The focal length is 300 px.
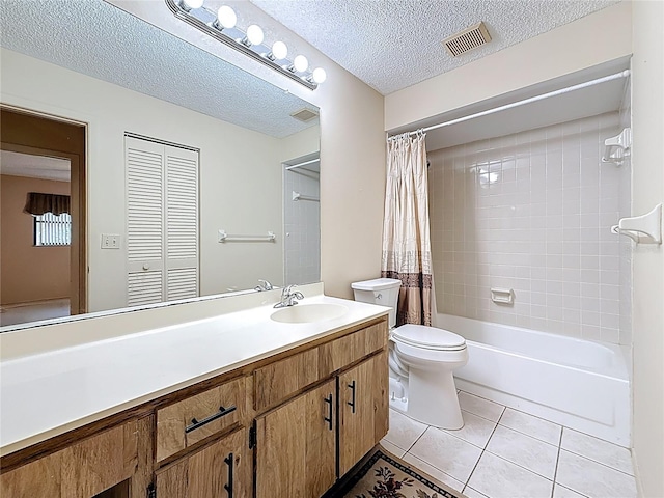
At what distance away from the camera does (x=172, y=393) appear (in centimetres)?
73

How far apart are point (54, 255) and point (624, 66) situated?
269cm

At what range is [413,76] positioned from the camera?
2104mm

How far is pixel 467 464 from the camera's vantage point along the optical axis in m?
1.47

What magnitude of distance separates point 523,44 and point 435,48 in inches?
19.6

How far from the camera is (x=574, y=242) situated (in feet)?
7.57

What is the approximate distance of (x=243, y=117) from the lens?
1.55 meters

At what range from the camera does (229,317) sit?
1.34 metres

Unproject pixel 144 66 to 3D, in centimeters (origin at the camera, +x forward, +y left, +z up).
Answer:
(120, 75, 73)

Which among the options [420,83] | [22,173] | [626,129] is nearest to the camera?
[22,173]

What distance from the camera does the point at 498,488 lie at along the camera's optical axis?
1.32m

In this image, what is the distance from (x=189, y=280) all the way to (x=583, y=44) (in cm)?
232

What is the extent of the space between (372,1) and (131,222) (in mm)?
1532

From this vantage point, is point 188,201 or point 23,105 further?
point 188,201

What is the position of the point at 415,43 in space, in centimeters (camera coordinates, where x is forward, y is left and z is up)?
(177, -50, 122)

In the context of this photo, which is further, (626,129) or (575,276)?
(575,276)

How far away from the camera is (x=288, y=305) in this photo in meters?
1.55

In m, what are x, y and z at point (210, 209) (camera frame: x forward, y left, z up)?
(1.40, 0.58, 0.19)

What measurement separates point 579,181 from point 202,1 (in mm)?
2705

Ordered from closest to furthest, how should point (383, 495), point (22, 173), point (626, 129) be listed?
1. point (22, 173)
2. point (383, 495)
3. point (626, 129)

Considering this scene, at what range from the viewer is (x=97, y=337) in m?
1.04

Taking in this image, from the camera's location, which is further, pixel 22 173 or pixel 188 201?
pixel 188 201

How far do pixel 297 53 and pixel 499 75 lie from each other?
1.24 metres
